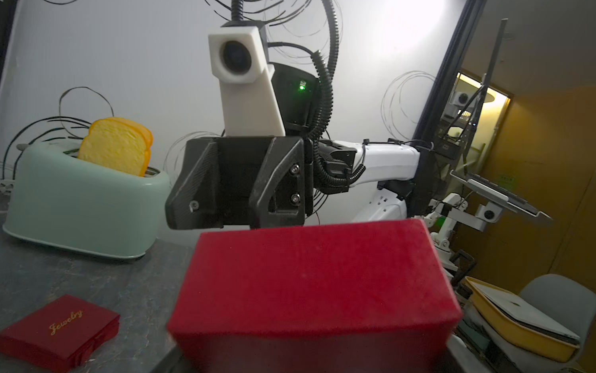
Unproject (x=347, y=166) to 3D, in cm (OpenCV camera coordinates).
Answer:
(6.5, -2.4, 34.0)

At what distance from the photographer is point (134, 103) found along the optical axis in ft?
2.171

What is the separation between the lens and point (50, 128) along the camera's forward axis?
664mm

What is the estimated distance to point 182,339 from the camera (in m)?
0.070

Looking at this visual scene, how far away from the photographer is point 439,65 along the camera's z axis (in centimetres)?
69.4

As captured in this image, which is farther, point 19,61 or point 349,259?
point 19,61

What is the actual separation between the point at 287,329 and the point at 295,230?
0.080ft

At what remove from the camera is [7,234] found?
52.0 cm

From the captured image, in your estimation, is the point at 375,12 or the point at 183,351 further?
the point at 375,12

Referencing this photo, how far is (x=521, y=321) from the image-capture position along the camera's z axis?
815 mm

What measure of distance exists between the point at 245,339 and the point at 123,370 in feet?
1.330

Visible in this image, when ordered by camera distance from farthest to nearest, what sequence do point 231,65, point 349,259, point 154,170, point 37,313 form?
point 154,170, point 37,313, point 231,65, point 349,259

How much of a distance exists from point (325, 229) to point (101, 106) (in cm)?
77.0

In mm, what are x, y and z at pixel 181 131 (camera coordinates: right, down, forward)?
(-287, -130, 682)

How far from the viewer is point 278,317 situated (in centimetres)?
6.7

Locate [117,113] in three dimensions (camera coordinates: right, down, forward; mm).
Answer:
(-430, -165, 664)

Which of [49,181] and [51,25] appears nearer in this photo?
[49,181]

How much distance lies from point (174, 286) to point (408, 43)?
0.762m

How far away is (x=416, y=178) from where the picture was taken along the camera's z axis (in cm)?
47.1

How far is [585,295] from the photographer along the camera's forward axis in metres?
0.889

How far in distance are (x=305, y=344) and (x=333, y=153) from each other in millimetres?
283

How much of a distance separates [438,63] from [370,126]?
0.244 m

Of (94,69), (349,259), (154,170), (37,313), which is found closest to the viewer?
(349,259)
